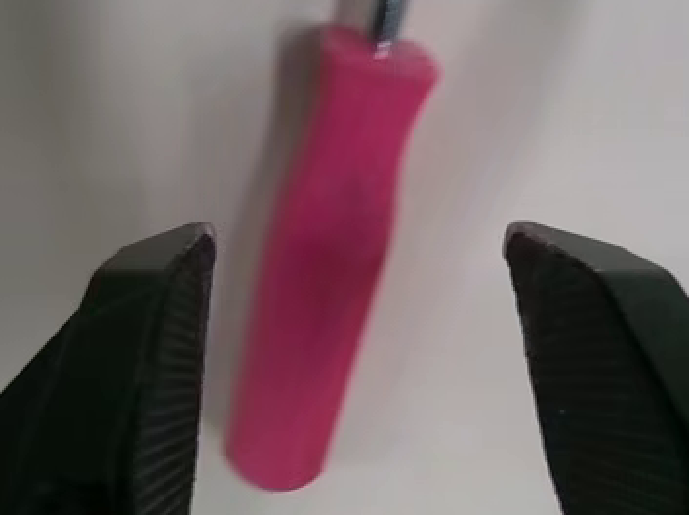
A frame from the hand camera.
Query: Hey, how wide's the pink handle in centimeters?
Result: 1.9 centimeters.
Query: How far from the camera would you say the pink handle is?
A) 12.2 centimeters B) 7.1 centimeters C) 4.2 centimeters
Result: A)
